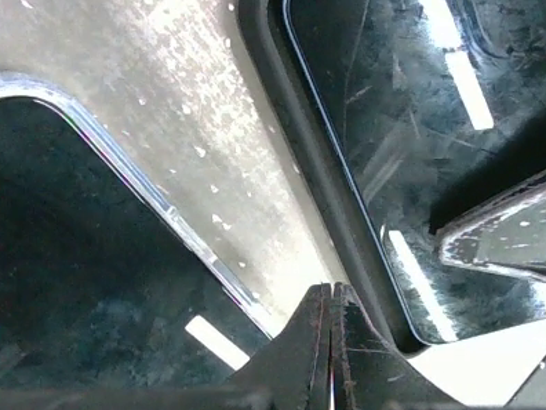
The distance between the lens and point (x=88, y=111) is 13.0 centimetres.
Along the camera's viewing axis, point (x=439, y=316) is 19.4 centimetres out.
The camera is separated from point (x=230, y=301) by 15.4 centimetres.
Point (x=450, y=193) has a depth from the camera of 16.5 centimetres.
Point (x=501, y=84) has a depth from the camera of 14.7 centimetres.
